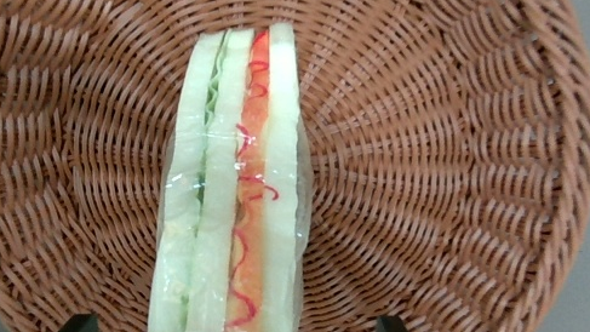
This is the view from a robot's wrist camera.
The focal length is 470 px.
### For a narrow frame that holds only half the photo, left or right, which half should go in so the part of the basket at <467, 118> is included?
right

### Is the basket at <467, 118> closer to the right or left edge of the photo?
right

